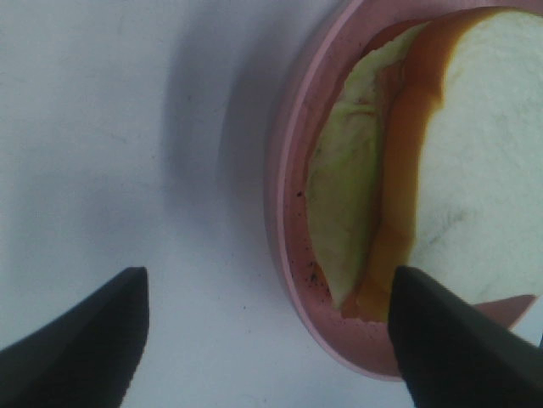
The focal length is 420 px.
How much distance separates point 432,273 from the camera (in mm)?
182

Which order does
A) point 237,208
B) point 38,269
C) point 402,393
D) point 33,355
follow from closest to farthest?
point 33,355
point 38,269
point 237,208
point 402,393

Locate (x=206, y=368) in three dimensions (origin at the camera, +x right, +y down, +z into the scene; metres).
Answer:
(-0.030, 0.085, 0.201)

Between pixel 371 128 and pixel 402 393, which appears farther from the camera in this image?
pixel 402 393

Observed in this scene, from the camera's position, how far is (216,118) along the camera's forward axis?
0.177m

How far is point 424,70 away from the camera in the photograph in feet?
0.522

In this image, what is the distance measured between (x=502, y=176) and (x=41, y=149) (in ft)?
0.610

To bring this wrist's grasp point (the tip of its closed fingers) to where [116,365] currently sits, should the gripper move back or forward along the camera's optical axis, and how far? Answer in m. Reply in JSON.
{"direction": "back", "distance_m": 0.025}

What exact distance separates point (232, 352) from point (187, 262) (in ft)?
0.178

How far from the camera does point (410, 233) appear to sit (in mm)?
167

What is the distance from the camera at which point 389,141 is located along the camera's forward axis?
166 mm

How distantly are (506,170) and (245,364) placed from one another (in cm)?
15.1

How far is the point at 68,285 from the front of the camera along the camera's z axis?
0.165 metres

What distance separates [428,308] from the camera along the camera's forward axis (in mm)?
98

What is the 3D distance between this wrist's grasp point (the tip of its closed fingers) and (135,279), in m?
0.038

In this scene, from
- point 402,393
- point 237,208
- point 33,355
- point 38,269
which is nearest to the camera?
point 33,355

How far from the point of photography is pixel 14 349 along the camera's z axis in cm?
7.6

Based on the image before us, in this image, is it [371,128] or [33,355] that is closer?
[33,355]

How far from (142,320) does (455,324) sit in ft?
0.248

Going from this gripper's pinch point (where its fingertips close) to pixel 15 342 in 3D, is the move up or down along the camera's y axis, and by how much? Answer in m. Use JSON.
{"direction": "down", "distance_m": 0.026}

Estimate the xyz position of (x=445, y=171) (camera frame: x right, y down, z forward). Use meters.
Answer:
(0.069, -0.007, 0.170)

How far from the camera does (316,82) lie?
0.577 ft

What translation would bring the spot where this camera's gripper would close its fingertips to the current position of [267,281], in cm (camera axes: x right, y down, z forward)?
(-0.2, 1.4, 8.6)

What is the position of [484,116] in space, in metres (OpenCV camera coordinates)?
(0.087, -0.029, 0.174)

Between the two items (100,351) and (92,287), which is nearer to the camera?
(100,351)

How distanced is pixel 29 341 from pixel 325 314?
0.152 m

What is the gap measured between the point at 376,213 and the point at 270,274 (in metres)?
0.062
